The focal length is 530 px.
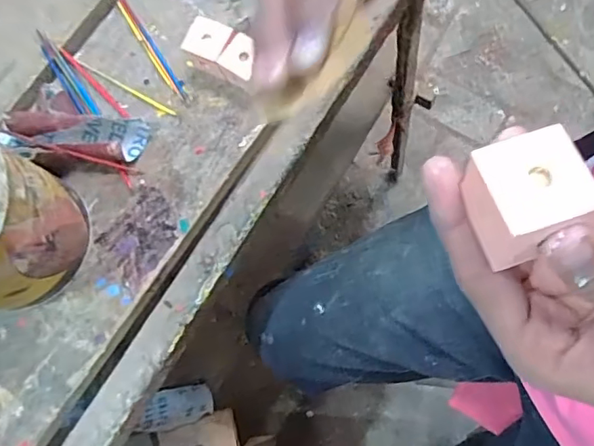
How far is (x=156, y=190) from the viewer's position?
446 millimetres

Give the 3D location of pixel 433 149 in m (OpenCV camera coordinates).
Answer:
(0.290, -0.154, 1.077)

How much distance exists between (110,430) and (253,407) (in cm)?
60.7

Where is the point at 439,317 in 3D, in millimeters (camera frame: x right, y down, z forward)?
(125, 82, 443)

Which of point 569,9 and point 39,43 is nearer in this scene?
point 39,43

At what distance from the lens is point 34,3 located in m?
0.505

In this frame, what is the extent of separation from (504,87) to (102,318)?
0.973 meters

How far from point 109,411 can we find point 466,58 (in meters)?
1.001

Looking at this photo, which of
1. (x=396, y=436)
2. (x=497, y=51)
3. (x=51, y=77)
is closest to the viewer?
(x=51, y=77)

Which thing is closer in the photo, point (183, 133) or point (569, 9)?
point (183, 133)

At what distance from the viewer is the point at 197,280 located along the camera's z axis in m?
0.445

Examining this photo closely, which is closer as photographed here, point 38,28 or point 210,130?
point 210,130

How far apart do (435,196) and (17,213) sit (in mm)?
284

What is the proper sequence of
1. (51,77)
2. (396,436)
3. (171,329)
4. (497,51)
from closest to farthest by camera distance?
(171,329), (51,77), (396,436), (497,51)

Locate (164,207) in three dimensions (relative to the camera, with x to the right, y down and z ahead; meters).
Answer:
(-0.100, -0.012, 0.441)

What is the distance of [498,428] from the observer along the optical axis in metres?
0.484

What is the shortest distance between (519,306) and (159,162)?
33.9cm

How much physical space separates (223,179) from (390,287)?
170 mm

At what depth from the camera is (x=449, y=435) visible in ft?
3.076

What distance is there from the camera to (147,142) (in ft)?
1.489

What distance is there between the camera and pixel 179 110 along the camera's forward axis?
0.456m

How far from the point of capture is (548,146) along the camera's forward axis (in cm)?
15.0

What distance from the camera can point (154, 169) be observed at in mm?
449
